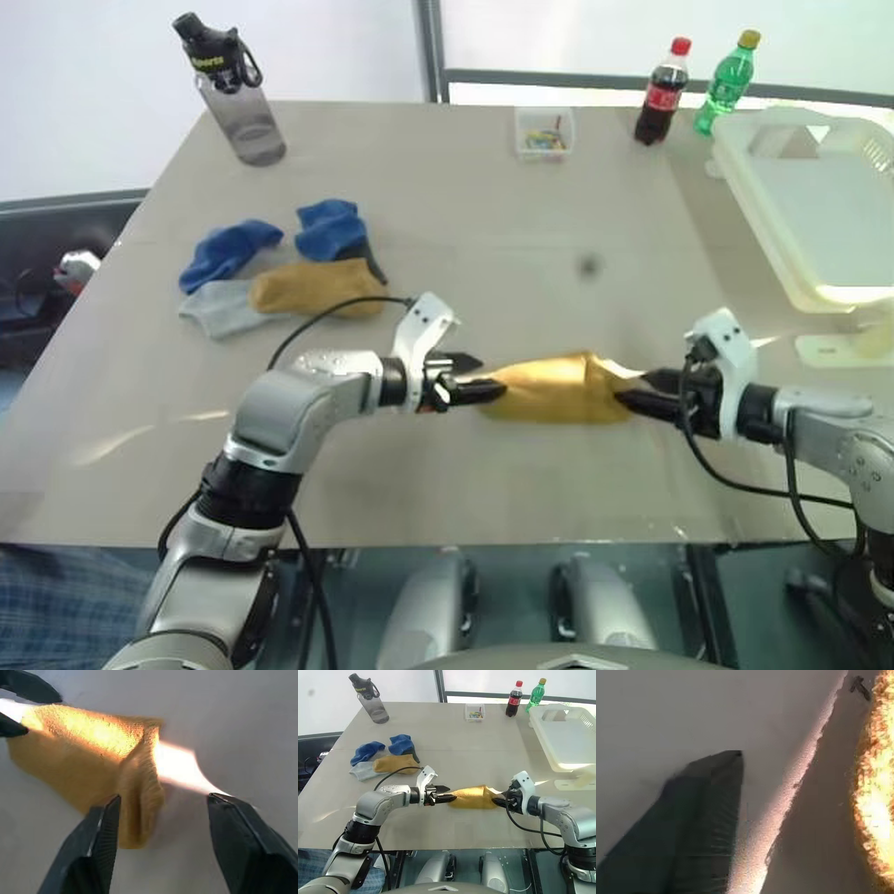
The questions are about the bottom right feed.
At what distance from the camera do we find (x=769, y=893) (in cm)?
9.5

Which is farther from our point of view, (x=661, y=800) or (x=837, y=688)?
(x=837, y=688)

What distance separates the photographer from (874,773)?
10.0 centimetres

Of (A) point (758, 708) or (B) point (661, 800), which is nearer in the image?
(B) point (661, 800)

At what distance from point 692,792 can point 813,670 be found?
54 millimetres

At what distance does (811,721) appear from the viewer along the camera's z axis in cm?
11.2

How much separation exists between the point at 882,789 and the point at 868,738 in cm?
1.3

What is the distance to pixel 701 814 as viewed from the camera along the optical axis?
3.10 inches

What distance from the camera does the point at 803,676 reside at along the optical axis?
117 millimetres

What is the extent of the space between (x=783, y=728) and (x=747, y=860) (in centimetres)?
3.4

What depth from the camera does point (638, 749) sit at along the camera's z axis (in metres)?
0.102

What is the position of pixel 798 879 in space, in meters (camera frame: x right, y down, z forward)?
(0.012, 0.021, 0.097)

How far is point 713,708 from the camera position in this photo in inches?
4.29

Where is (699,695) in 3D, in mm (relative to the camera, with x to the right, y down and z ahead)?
(-11, -21, 110)

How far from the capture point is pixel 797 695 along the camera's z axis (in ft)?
0.375

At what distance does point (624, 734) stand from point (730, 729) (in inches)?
0.93

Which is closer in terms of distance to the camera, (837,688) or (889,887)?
(889,887)

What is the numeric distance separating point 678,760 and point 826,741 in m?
0.037

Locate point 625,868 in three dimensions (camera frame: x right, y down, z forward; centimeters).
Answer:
(-1.7, 1.2, 6.9)

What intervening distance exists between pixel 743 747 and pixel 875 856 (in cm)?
4.0

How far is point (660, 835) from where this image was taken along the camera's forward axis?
0.073 m
